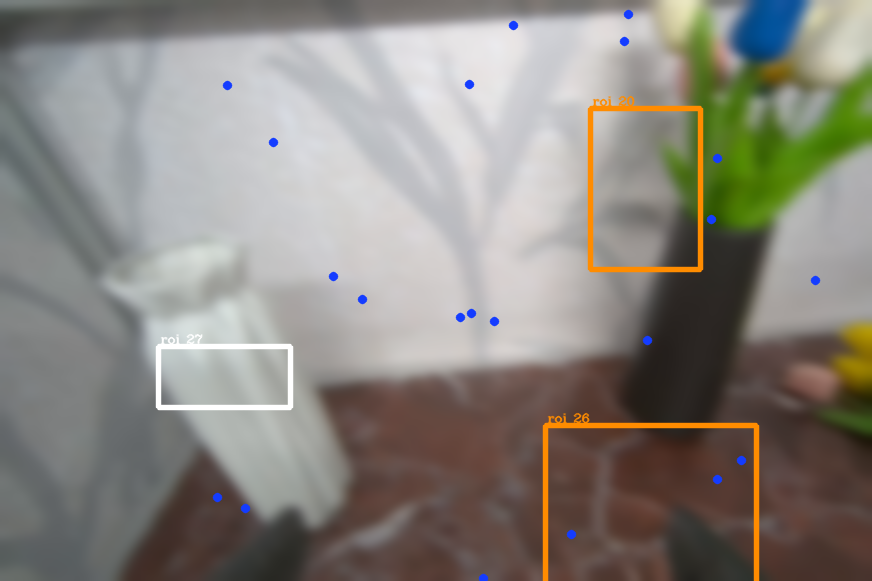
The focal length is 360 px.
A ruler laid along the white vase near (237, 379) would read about 245 mm.
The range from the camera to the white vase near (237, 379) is 235 mm.
